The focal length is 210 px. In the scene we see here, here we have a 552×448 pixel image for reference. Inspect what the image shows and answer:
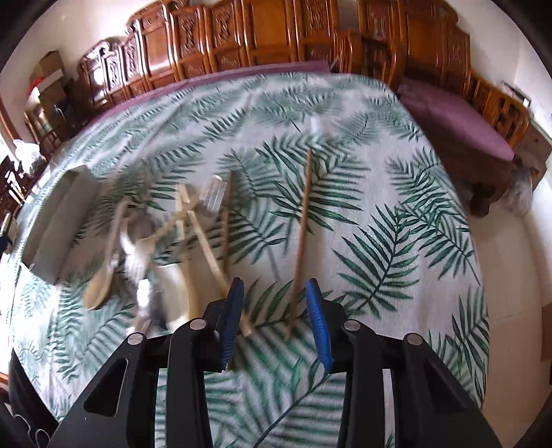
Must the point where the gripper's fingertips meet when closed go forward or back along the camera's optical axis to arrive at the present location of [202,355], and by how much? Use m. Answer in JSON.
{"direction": "back", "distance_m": 0.064}

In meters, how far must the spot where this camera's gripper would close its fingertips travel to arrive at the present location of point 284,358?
0.055

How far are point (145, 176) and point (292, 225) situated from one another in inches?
9.20

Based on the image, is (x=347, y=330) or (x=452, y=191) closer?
(x=347, y=330)

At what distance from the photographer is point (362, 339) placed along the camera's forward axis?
68 millimetres

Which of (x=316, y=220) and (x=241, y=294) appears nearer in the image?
(x=241, y=294)

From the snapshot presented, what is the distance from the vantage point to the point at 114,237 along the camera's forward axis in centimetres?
21.1

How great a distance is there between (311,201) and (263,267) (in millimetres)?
81

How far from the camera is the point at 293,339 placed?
0.142 metres

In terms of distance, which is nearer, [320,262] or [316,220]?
[320,262]

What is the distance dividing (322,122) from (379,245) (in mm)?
210

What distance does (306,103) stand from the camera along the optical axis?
0.323 m

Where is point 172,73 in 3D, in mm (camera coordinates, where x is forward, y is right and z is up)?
(918, -627, 978)

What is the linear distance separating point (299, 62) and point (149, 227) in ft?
3.577

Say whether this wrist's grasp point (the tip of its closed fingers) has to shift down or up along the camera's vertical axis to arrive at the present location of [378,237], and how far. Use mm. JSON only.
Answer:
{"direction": "up", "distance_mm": 32}

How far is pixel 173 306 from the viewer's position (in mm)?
162

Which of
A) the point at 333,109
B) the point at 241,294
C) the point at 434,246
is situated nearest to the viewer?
the point at 241,294

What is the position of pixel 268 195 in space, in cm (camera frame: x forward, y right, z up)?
(21.5, -0.6, 3.8)

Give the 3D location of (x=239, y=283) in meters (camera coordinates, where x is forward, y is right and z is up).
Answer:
(0.117, -0.020, -0.029)

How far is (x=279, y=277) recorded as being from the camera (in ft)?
0.553

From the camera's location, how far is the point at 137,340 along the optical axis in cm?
6.3

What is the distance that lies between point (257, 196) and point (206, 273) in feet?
0.305

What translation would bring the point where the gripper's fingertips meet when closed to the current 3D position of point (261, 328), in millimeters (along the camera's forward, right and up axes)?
(19, -11, -35)

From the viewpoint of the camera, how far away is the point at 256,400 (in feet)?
0.388

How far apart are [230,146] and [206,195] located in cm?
9.3

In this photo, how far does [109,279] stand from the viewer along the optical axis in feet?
0.574

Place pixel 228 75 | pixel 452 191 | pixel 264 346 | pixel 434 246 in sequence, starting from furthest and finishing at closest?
pixel 228 75
pixel 452 191
pixel 434 246
pixel 264 346
